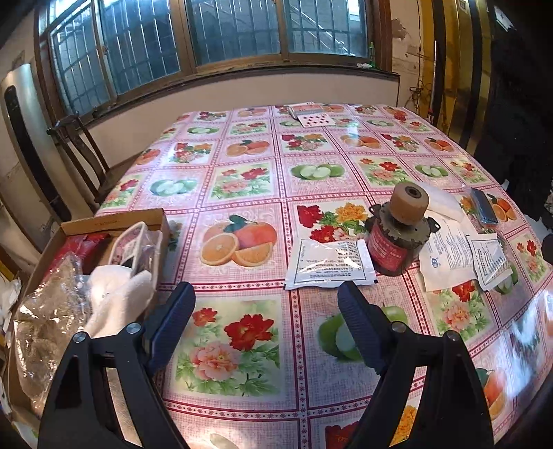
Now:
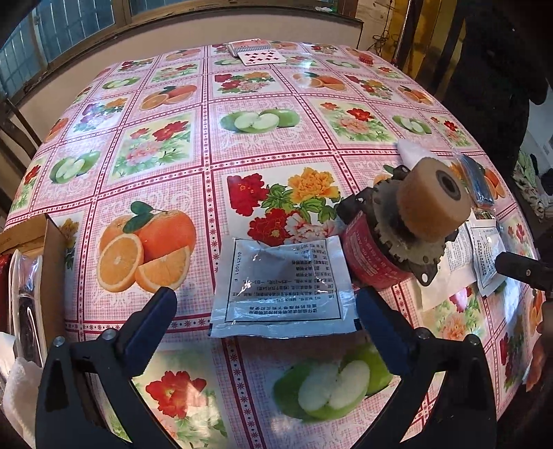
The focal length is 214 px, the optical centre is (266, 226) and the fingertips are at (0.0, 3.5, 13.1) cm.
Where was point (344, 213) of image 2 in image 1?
[370, 226]
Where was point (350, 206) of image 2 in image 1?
[371, 220]
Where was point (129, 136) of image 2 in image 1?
[221, 173]
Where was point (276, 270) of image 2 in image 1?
[326, 254]
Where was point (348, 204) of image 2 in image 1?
[370, 219]
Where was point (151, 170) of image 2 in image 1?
[243, 197]
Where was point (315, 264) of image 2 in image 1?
[349, 251]
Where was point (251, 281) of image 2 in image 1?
[311, 261]
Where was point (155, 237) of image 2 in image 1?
[248, 236]
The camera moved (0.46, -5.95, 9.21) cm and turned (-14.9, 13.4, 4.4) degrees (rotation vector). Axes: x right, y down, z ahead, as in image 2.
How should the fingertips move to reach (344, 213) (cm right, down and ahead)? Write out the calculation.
Same point in image 1: (370, 226)
Lens distortion: small
With the camera's turn undone = (370, 226) rotated by (14.9, -13.4, -4.4) degrees = (314, 165)
Shift in y = 165 - 213 = -48 px
Pixels from centre = 165 - 226 = -61 px
Depth = (focal length * move down - pixels from centre * move ahead) / shift = (214 * (-5.95) - (-61) * 9.21) / (-48) = (-1273.3 - (-561.81)) / (-48) = -711.49 / (-48) = 14.8 cm
Right of the camera ~ 5.7 cm
Down from the camera ~ -1.0 cm
Offset = (right, down, depth) - fingertips = (5.7, -1.0, 14.8) - (0.0, 3.5, 13.1) = (5.7, -4.5, 1.7) cm
Would the fingertips close on that exact spot? no
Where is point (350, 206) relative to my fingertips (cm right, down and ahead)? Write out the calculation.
Same point in image 1: (371, 220)
Lens distortion: small
With the camera's turn undone = (371, 220) rotated by (14.9, -13.4, -4.4) degrees = (315, 159)
Shift in y = 159 - 206 = -47 px
Pixels from centre = 159 - 226 = -67 px
Depth = (focal length * move down - pixels from centre * move ahead) / shift = (214 * (-5.95) - (-67) * 9.21) / (-47) = (-1273.3 - (-617.07)) / (-47) = -656.23 / (-47) = 14.0 cm
Right of the camera ~ 5.7 cm
Down from the camera ~ -1.4 cm
Offset = (right, down, depth) - fingertips = (5.7, -1.4, 14.0) - (0.0, 3.5, 13.1) = (5.7, -4.9, 0.9) cm
Would the fingertips close on that exact spot? no
